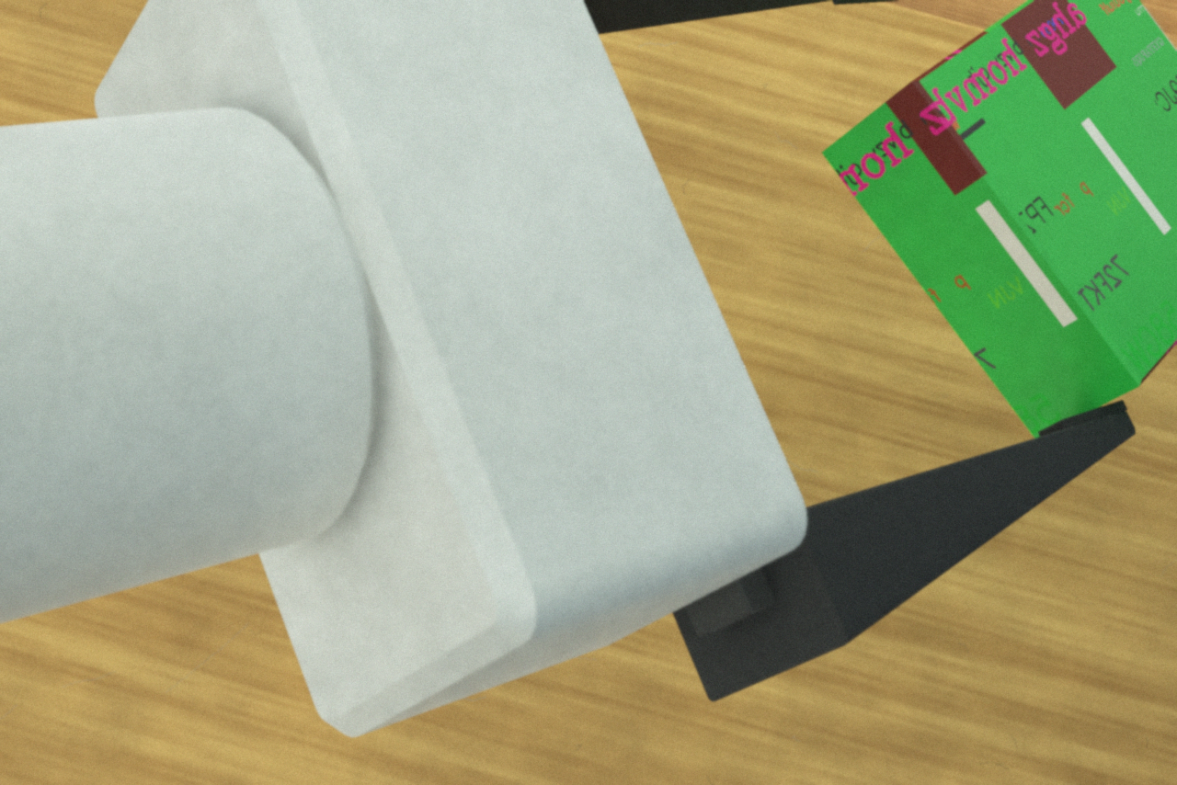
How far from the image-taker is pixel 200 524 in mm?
201

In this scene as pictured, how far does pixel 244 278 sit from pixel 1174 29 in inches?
52.80

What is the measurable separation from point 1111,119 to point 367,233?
0.187m

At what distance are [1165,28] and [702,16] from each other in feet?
3.919

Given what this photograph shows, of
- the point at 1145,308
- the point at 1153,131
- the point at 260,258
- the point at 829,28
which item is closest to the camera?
the point at 260,258

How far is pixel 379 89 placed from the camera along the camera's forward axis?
218 mm

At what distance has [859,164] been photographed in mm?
324

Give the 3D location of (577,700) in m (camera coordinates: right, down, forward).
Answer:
(-0.003, 0.083, 0.453)

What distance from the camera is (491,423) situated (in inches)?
8.12

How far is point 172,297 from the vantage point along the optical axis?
0.624 ft

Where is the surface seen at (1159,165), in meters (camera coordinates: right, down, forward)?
(0.115, -0.046, 0.340)

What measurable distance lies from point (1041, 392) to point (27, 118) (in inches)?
11.93

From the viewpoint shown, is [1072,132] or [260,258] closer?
[260,258]

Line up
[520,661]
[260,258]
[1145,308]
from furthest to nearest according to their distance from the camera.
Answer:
[1145,308], [520,661], [260,258]

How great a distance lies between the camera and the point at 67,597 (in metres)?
0.199

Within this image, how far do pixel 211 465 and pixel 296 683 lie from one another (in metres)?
0.270

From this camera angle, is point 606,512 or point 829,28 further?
point 829,28

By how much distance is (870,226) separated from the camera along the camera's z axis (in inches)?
18.69

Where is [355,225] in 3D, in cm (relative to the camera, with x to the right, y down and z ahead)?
(-2.9, -2.1, 21.0)

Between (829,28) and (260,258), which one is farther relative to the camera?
(829,28)

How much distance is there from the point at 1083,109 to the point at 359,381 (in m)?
0.187

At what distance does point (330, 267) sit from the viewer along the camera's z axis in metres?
0.203

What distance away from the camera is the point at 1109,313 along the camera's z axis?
1.020ft
